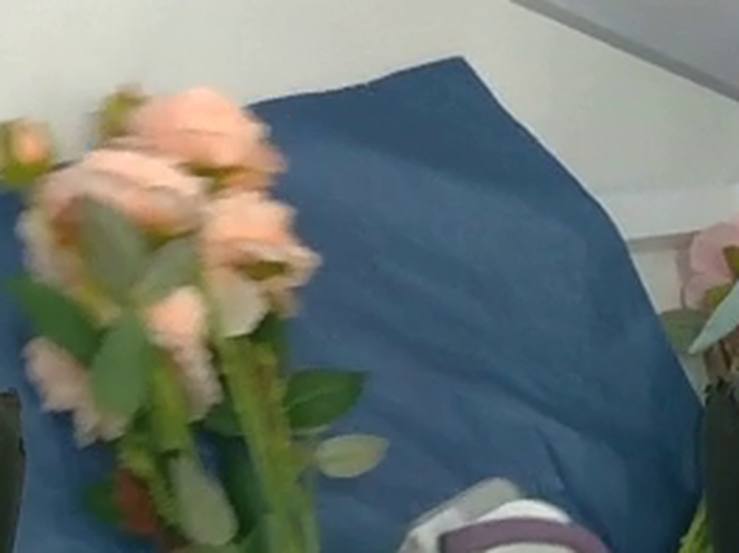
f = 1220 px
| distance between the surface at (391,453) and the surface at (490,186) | 171 millimeters |
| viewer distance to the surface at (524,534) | 344 millimeters |
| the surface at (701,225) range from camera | 702 millimeters |
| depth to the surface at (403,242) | 619 millimeters |
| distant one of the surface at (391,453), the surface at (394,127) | the surface at (394,127) |
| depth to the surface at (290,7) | 678 millimeters |
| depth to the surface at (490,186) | 654 millimeters |
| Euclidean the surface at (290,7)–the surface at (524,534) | 412 millimeters |
